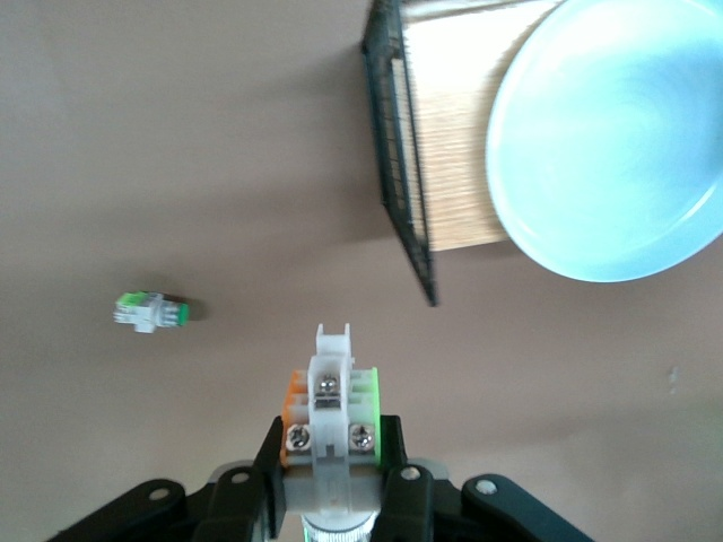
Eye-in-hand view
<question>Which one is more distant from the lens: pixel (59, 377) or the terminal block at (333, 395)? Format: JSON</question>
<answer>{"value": "pixel (59, 377)"}</answer>
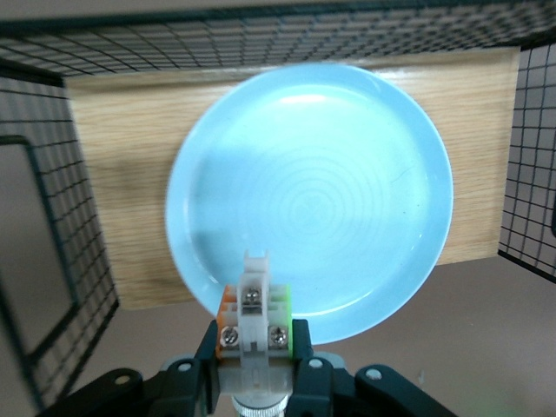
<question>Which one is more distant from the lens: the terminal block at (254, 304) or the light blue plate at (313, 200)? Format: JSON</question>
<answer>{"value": "light blue plate"}</answer>
